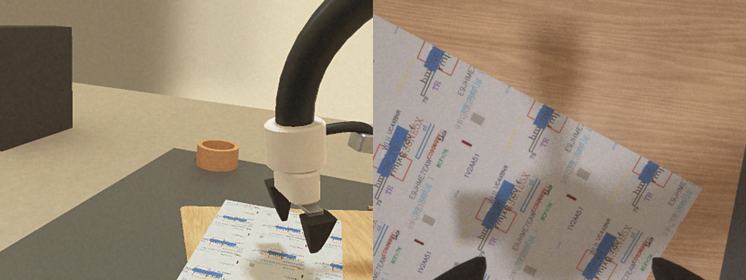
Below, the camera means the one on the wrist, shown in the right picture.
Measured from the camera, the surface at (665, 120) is 17.6 centimeters away.
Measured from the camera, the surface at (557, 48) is 17.1 centimeters away.
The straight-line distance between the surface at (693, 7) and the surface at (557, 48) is 10.0 centimeters.
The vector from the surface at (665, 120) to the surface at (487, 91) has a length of 13.4 centimeters.
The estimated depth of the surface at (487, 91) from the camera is 17.5 centimeters.
